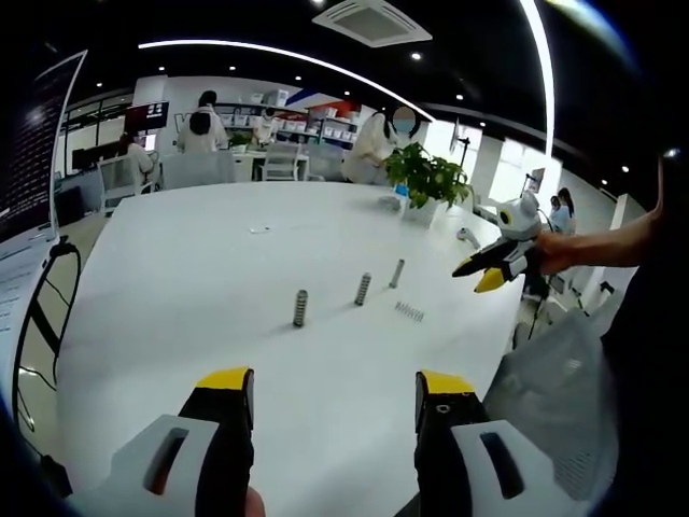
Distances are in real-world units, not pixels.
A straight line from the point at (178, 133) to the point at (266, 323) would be 5.83 m long.
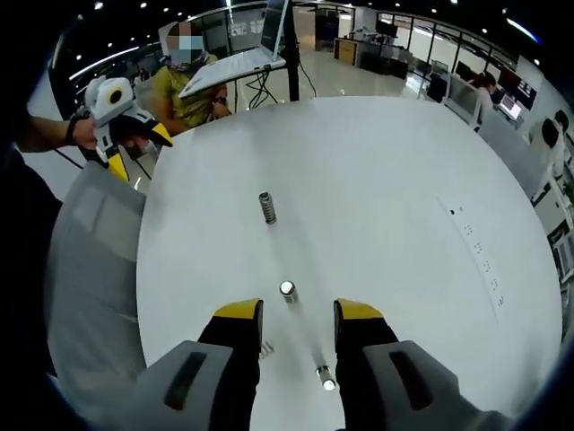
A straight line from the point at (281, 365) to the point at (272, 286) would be 0.10 m long.
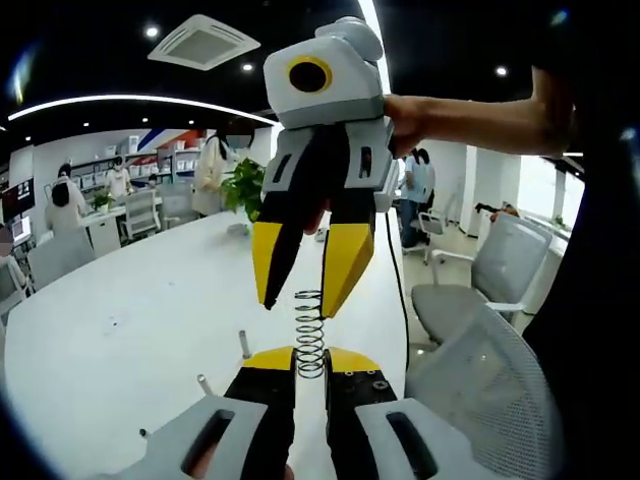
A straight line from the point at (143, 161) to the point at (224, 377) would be 5.80 m long.
